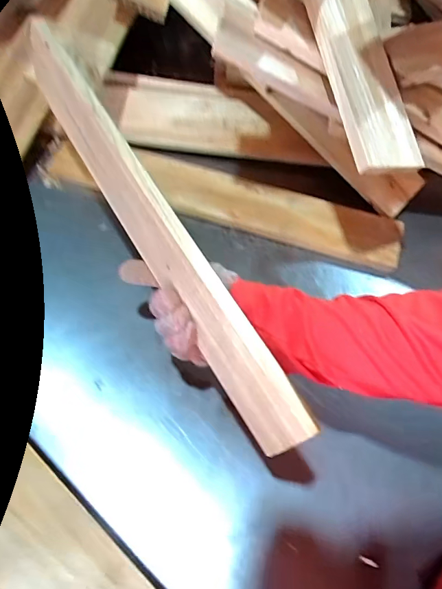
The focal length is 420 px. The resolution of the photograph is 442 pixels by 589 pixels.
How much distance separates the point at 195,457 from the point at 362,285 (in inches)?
11.32

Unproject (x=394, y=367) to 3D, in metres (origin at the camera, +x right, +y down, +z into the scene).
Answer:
(0.133, 0.056, 0.324)

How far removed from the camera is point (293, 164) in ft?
2.053

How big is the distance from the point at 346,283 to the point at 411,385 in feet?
0.747

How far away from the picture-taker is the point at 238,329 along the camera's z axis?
32.8cm

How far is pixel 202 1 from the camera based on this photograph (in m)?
0.561

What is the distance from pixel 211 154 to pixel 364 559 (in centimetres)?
52.8

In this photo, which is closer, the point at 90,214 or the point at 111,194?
the point at 111,194

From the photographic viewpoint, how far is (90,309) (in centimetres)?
50.9

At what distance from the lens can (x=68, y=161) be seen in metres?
0.585

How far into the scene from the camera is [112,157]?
0.397 meters

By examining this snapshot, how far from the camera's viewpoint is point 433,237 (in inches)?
25.09

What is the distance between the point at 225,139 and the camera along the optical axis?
0.617 meters

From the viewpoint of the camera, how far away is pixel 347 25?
44.6cm

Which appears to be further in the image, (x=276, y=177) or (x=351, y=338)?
(x=276, y=177)

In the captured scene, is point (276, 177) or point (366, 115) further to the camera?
point (276, 177)

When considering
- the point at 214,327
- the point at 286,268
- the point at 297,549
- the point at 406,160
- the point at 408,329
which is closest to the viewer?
the point at 408,329

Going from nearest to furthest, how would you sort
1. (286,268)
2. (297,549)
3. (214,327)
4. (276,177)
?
(214,327) < (297,549) < (286,268) < (276,177)

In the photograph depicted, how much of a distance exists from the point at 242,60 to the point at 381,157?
17.0cm

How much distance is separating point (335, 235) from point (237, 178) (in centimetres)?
15.6

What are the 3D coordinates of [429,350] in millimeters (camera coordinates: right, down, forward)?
(152, 41, 309)

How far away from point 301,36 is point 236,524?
48.9 cm

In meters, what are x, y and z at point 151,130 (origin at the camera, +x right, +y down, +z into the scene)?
(-0.101, -0.239, 0.616)
